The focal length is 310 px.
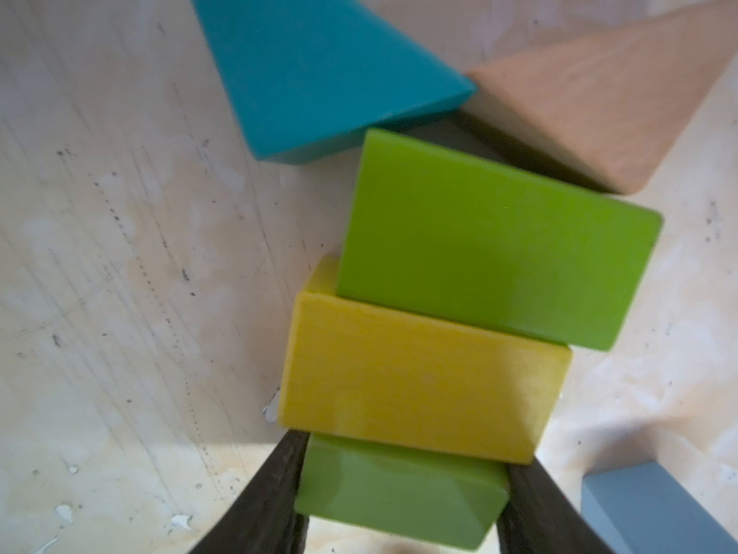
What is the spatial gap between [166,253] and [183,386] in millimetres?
38

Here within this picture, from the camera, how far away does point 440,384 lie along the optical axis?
0.206 ft

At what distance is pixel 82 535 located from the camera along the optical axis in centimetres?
11.4

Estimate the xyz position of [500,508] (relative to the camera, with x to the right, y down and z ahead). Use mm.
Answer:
(31, 51, 72)

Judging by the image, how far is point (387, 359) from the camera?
6.1 cm

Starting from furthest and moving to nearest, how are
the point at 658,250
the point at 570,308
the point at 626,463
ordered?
the point at 626,463
the point at 658,250
the point at 570,308

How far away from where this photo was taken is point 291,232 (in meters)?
0.09

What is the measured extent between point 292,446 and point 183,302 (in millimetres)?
47

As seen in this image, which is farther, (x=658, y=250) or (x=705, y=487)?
(x=705, y=487)

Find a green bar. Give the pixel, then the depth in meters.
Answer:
[491,245], 0.055 meters

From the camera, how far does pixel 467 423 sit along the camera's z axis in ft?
0.21

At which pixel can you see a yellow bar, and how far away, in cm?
[422, 378], 6.2 cm

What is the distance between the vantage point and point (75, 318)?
9.2cm

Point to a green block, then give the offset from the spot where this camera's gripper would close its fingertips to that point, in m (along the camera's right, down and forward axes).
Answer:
(399, 490), offset (-0.001, -0.002, -0.025)

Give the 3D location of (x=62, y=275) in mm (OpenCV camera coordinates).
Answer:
(-80, -1, 89)

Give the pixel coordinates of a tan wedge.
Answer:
(619, 96)

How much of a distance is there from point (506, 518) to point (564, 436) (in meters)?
0.04

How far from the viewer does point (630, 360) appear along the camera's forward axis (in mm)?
96

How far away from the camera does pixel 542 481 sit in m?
0.07

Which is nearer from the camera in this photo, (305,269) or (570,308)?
(570,308)

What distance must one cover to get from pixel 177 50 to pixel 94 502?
13.0 centimetres

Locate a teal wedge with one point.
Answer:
(322, 73)
